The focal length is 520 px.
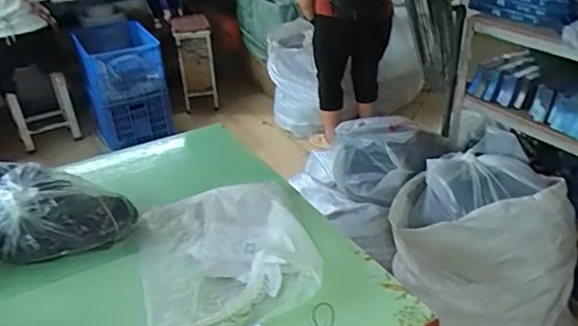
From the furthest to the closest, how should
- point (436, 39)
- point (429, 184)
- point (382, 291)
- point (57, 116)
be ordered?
point (57, 116)
point (436, 39)
point (429, 184)
point (382, 291)

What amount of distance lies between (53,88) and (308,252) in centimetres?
194.2

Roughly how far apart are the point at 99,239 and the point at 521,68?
148.2 cm

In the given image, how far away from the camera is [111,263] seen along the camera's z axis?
1.14m

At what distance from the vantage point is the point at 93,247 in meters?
1.15

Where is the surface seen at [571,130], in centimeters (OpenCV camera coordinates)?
(87.8, -10.0, 157.8)

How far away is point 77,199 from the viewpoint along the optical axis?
1.14m

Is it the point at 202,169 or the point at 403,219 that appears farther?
the point at 403,219

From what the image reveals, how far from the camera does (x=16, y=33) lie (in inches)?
86.22

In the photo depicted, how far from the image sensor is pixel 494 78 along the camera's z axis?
1805 millimetres

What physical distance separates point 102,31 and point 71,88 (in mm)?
324

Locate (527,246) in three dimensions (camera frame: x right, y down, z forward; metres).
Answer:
(0.742, 0.258, 1.572)

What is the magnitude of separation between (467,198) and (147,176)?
3.208 ft

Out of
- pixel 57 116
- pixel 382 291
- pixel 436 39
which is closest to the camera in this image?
pixel 382 291

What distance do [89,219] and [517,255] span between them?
1244mm

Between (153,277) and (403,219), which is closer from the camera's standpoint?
(153,277)

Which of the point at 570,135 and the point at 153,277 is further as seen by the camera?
the point at 570,135

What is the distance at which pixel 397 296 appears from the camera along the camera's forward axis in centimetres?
105.6

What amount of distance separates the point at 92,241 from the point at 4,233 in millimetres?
167

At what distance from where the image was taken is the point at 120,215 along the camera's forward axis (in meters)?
1.19

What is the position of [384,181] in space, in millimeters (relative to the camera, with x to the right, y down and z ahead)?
(357, 70, 1922)

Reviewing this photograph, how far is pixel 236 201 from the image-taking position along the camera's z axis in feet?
4.18

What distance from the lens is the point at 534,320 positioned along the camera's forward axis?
1608 mm
